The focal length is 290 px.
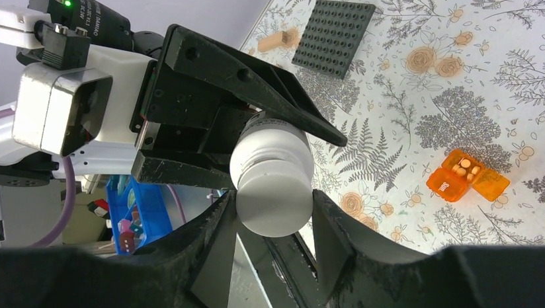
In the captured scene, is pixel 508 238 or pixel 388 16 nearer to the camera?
pixel 508 238

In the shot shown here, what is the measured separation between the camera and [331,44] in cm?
51.4

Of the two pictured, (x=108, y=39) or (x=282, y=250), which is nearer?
(x=108, y=39)

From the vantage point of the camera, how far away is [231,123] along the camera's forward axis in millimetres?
220

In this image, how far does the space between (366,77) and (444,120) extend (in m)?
0.142

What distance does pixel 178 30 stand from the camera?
157 mm

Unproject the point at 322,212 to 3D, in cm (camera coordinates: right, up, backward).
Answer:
(2.0, -2.3, -11.1)

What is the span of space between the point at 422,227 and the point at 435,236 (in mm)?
19

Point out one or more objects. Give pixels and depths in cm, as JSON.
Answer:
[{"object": "orange hinged-lid box", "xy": [466, 178], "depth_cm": 34.0}, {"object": "tan block", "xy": [274, 41], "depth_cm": 61.8}, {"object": "dark grey studded plate", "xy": [334, 37], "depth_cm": 51.2}, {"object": "cap", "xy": [274, 195], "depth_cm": 13.7}]

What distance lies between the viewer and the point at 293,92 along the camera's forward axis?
218 mm

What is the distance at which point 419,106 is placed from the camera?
0.402 meters

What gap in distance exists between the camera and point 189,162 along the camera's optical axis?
196 mm

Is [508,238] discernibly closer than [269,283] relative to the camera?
Yes

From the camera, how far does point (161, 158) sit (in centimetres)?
18.6

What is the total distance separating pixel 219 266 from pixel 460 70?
415 mm

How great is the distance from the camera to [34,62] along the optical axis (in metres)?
0.144

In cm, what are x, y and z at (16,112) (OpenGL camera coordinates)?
(-11.9, 1.9, -13.4)

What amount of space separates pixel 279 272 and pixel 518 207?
1.238ft
